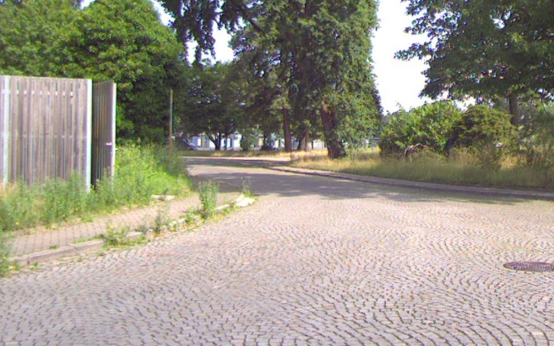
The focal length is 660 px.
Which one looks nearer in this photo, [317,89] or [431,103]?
[431,103]

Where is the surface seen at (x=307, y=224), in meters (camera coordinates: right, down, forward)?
(0.59, 0.89, 12.19)

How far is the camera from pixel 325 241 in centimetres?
1045

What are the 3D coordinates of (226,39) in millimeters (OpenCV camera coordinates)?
(-5057, -13211, 68409)

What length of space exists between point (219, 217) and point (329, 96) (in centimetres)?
2975

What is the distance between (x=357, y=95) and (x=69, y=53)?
22.6m

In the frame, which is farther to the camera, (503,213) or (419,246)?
(503,213)

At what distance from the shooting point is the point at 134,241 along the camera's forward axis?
431 inches

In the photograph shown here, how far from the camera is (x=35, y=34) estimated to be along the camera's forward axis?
27141 millimetres

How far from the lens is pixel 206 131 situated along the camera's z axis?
8029cm

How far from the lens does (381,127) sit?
3771cm

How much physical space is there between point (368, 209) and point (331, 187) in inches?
245

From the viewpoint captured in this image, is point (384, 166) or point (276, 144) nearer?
point (384, 166)

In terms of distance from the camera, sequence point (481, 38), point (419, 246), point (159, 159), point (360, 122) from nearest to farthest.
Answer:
1. point (419, 246)
2. point (159, 159)
3. point (481, 38)
4. point (360, 122)

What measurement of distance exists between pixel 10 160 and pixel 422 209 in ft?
28.7

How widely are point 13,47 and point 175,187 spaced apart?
11303 millimetres

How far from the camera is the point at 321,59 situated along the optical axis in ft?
124

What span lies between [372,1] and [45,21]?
21.6m

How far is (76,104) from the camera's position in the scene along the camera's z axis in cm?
1484

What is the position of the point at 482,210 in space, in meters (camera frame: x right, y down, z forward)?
(4.47, 0.79, 14.04)

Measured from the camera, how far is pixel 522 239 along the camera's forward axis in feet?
33.6

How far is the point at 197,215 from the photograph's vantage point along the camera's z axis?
557 inches

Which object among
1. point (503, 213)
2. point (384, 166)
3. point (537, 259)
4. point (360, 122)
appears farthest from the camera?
point (360, 122)
